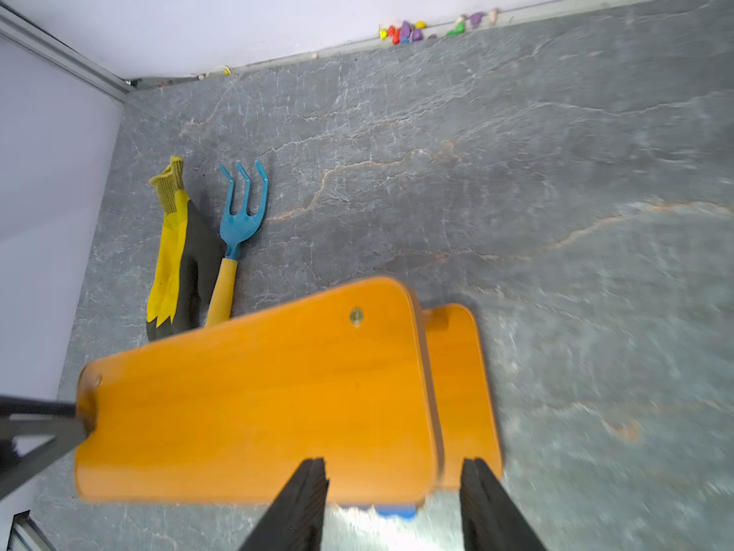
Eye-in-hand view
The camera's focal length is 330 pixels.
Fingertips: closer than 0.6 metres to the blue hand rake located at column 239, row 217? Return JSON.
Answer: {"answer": true}
